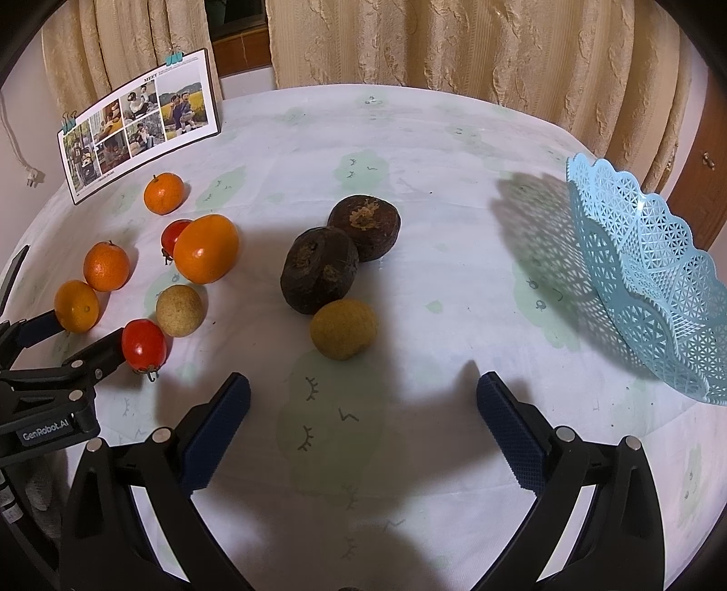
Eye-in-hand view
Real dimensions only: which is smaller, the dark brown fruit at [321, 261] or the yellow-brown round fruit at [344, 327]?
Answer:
The yellow-brown round fruit.
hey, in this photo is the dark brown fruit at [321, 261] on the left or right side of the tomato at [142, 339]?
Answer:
Right.
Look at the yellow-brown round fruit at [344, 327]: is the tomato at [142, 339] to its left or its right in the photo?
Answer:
Left.
